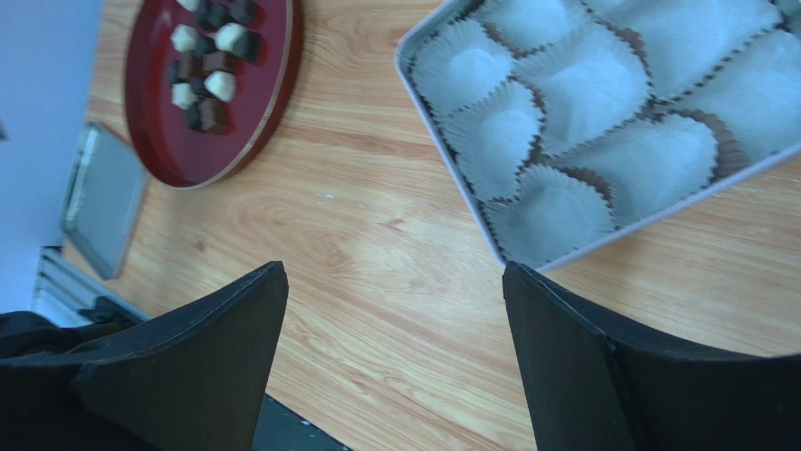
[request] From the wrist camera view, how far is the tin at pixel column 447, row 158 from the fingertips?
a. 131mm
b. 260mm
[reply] a
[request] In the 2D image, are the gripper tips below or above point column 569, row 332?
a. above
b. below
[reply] a
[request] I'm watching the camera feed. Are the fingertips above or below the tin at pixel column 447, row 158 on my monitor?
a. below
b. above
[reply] a
